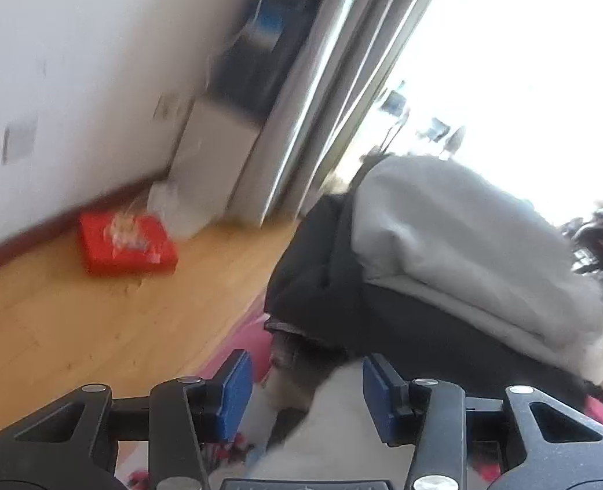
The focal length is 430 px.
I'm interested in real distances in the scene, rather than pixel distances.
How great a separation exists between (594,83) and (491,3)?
2.366ft

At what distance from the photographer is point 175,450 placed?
2.74 inches

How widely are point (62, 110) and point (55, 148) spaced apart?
0.306 ft

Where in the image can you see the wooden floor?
(15, 331)

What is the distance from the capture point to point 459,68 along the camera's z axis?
2.16 meters

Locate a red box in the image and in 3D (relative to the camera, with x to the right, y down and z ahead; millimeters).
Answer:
(127, 243), at (-456, -7, 1089)

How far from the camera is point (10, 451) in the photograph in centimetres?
6.0

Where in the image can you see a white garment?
(329, 435)

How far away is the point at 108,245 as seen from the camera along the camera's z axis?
1.05 m

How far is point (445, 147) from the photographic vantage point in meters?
1.92

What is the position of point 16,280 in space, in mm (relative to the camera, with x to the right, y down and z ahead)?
(-676, 76, 880)

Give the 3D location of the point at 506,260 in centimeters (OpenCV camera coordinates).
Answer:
(17.9, 1.2, 35.6)

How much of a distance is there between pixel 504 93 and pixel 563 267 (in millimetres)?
2174

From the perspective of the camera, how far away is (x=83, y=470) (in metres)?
0.06

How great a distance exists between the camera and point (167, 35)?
0.99 m

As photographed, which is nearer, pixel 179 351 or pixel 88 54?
pixel 88 54

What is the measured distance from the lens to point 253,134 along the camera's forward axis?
129.6 cm

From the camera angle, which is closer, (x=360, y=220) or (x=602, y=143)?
(x=360, y=220)

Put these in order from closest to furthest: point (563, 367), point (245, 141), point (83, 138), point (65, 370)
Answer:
point (563, 367)
point (65, 370)
point (83, 138)
point (245, 141)

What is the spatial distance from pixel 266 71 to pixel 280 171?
327 mm
